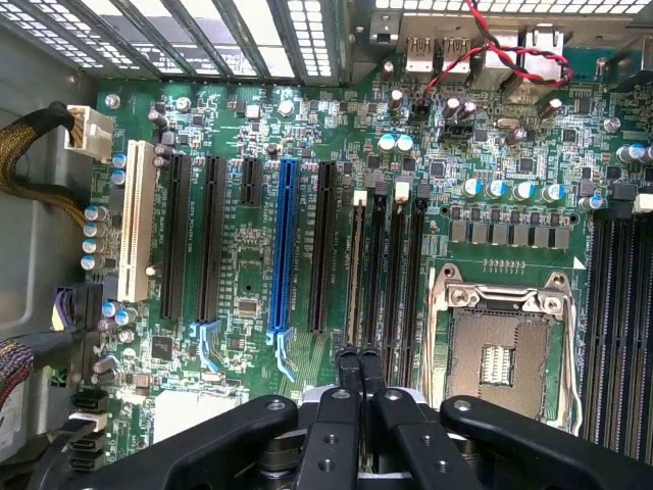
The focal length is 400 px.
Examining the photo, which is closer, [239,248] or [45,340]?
[45,340]

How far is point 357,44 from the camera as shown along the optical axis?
0.206m

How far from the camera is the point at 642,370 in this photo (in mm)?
200

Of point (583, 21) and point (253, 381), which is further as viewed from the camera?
point (253, 381)

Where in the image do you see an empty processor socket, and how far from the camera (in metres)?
(500,352), 0.208 metres

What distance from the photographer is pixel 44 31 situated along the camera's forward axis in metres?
0.176

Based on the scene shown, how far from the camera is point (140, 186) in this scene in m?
0.210

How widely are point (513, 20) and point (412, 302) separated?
0.454 feet

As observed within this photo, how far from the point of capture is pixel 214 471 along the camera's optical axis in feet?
0.279

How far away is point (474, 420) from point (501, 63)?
0.523 ft

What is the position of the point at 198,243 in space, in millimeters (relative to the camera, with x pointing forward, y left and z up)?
(222, 70, 3)

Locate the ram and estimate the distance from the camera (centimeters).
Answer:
(356, 276), 20.4 centimeters

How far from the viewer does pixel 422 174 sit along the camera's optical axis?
0.213 m

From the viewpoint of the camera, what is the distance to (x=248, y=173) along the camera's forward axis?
210 millimetres

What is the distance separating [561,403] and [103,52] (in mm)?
291

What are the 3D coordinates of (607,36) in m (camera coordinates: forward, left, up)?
(0.183, -0.130, 0.098)

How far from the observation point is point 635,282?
0.202m

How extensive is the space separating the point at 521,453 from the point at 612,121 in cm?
19.1

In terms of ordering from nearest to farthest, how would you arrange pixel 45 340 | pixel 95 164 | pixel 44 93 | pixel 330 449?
pixel 330 449, pixel 45 340, pixel 44 93, pixel 95 164
